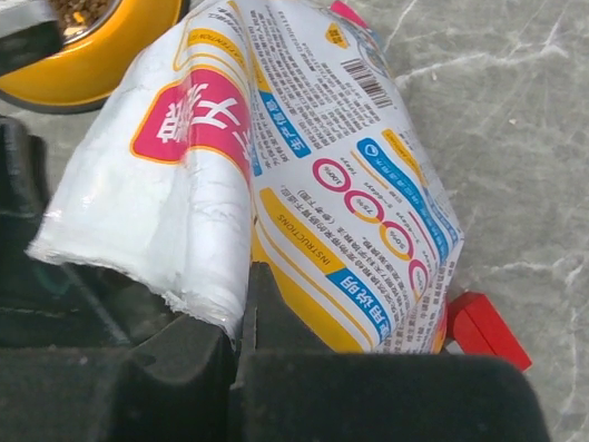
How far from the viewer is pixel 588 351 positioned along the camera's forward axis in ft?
1.348

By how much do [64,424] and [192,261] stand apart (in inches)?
3.63

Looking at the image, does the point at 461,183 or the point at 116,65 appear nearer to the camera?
the point at 116,65

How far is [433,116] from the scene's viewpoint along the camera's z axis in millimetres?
420

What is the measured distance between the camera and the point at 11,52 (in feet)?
0.653

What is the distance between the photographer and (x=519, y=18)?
1.414 feet

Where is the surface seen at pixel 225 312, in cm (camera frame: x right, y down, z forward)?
(-1.4, 1.9, 10.0)

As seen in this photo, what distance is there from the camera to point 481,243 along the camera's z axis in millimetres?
413

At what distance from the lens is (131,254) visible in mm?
138

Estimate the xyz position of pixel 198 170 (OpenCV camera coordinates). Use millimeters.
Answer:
(-28, -15, 138)

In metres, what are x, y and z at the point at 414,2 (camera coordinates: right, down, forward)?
(0.106, -0.193, 0.427)

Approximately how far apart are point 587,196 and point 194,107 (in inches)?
15.25

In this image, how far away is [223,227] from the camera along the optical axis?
12.7 cm

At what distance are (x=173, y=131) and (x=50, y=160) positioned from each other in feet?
0.960

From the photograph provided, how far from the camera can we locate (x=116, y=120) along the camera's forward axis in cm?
16.9

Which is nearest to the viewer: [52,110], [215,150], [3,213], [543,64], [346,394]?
[346,394]

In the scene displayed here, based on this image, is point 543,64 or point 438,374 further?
point 543,64

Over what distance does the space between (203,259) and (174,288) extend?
0.039 feet

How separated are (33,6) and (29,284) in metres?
0.117

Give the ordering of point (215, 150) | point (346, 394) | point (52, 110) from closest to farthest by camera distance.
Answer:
point (346, 394)
point (215, 150)
point (52, 110)

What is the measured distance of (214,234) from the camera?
125 millimetres

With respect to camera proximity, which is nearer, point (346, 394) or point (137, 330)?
point (346, 394)

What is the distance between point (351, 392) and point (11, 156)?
20.0cm
